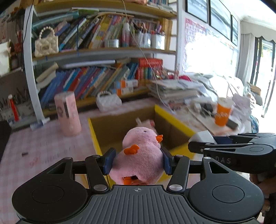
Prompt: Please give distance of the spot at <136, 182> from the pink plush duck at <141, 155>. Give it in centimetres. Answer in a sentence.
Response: Between the spot at <136, 182> and the pink plush duck at <141, 155>, the distance is 2.6 centimeters.

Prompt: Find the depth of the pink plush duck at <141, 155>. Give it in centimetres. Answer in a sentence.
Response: Measured from the camera, the pink plush duck at <141, 155> is 11.2 centimeters away.

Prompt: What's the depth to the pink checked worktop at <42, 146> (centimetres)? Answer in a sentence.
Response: The pink checked worktop at <42, 146> is at a depth of 39.2 centimeters.

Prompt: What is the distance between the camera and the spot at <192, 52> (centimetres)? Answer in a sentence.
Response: The range from the camera to the spot at <192, 52> is 134.8 centimeters.

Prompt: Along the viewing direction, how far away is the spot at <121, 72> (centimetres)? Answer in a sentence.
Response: The z-distance from the camera to the spot at <121, 72> is 77.1 centimeters.

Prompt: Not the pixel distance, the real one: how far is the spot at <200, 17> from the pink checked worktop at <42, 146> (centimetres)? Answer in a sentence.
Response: The segment joining the spot at <200, 17> and the pink checked worktop at <42, 146> has a length of 199.1 centimeters.

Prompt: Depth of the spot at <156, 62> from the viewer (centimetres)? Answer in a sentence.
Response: In this image, the depth of the spot at <156, 62> is roughly 90.5 centimeters.

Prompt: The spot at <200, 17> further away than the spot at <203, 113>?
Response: Yes

